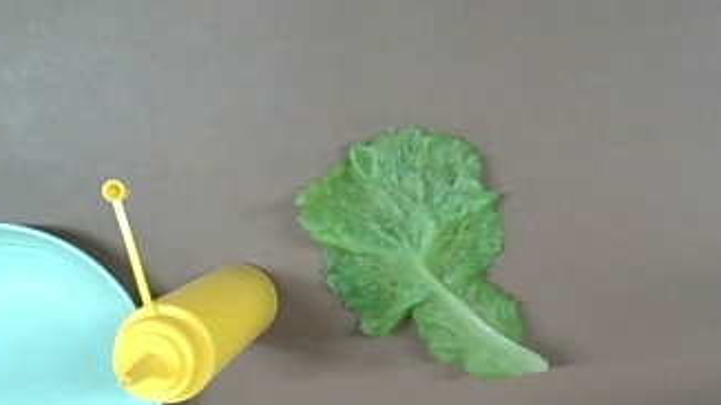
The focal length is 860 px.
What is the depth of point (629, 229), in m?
0.52
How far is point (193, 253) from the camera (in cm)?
52.9
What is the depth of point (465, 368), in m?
0.51
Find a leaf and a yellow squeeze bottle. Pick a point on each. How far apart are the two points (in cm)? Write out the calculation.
Leaf: at (405, 222), depth ≈ 50.4 cm
Yellow squeeze bottle: at (184, 337), depth ≈ 38.7 cm
Offset in the image plane ≈ 11.3 cm
Depth offset = 50.4 − 38.7 = 11.7 cm
Total distance = √(offset in the image plane² + depth offset²) = √(11.3² + 11.7²) = 16.3 cm
